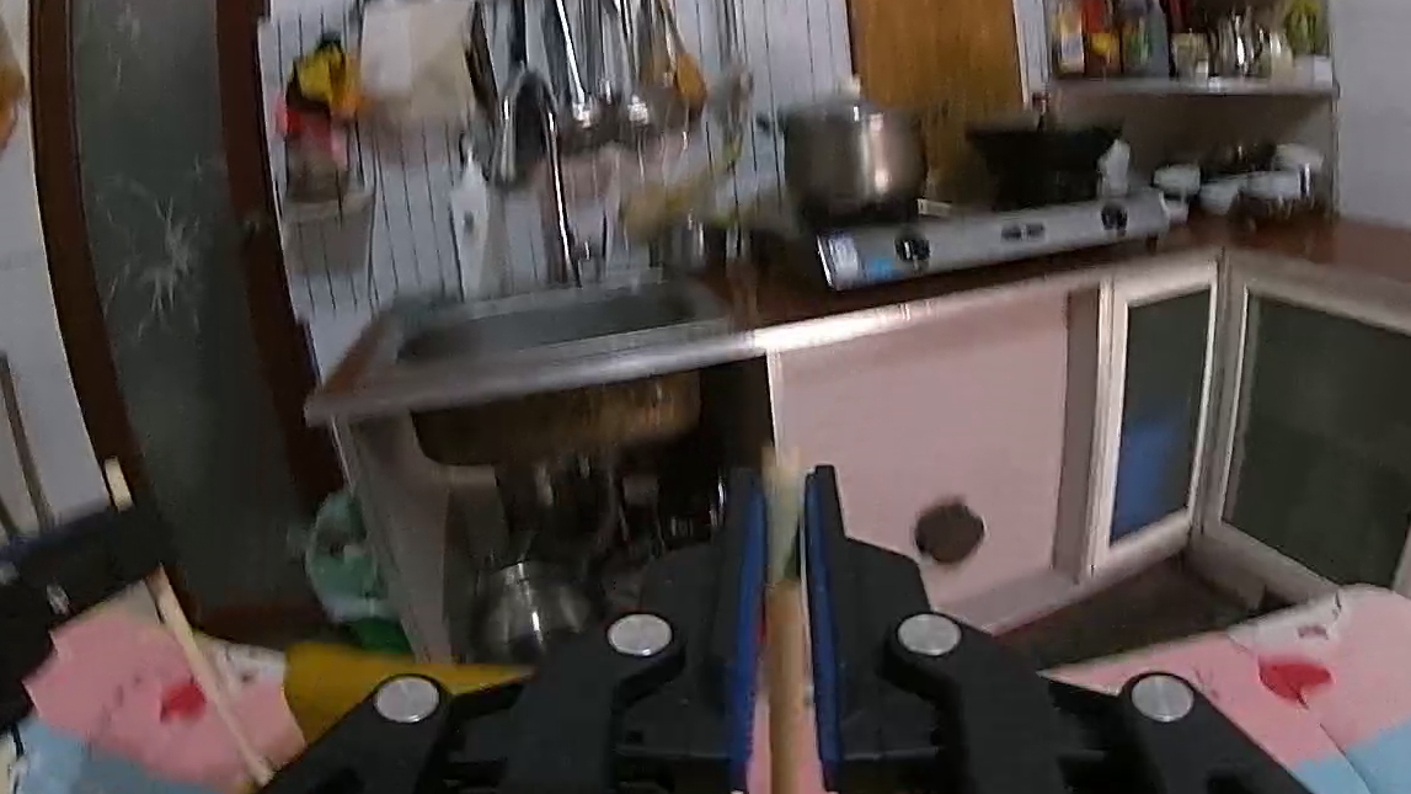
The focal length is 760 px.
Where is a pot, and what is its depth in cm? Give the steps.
Pixel: (853, 156)
Edges: (784, 164), (923, 144)
Apparent size = √((923 - 784)² + (164 - 144)²) = 140 px
True size ≈ 23.3 cm
Distance = focal length · true size / apparent size = 760 · 23.3 / 140 = 126.5 cm
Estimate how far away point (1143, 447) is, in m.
1.305
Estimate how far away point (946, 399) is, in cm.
118.2
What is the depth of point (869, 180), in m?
1.196
